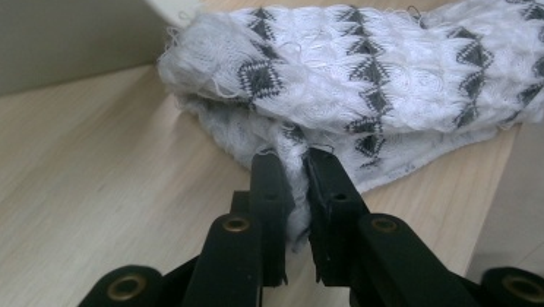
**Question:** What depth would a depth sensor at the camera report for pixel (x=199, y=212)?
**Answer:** ~114 mm

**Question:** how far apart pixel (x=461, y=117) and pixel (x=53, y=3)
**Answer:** ~127 mm

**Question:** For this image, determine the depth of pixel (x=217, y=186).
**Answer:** ~119 mm

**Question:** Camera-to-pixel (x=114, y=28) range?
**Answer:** ~106 mm

